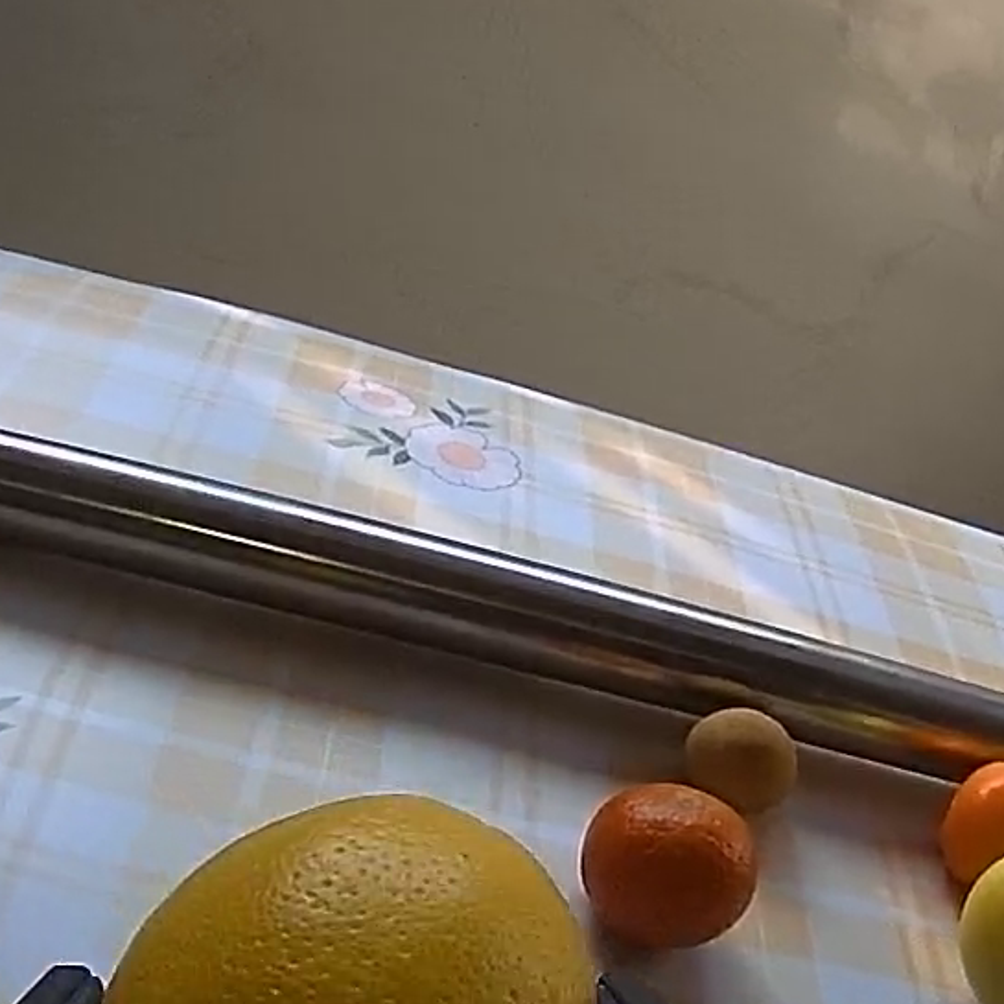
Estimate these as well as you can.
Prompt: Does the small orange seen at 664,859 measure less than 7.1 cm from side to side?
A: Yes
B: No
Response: A

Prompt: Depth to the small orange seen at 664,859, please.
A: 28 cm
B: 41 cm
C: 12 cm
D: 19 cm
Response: A

